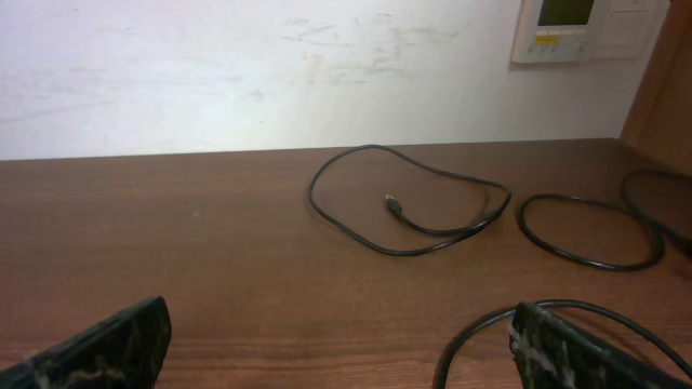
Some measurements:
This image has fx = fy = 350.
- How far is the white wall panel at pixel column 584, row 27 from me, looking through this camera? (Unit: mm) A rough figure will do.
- about 544 mm
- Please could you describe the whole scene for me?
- A brown surface with a wood-like look stretches back to a scuffed white wall, and black cables lie in loose loops on its middle and right side. A white control unit with a dark screen is mounted on the wall at the upper right. Two dark gripper fingers reach in from the bottom corners.
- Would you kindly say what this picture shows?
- The picture shows black cables lying on a brown wooden surface in front of a white wall, with dark gripper fingers at the bottom.
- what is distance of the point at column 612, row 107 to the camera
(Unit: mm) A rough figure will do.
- about 625 mm
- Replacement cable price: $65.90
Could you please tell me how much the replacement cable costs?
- The replacement cable costs $65.90.
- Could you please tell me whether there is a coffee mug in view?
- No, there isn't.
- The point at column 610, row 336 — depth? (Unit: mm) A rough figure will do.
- about 286 mm
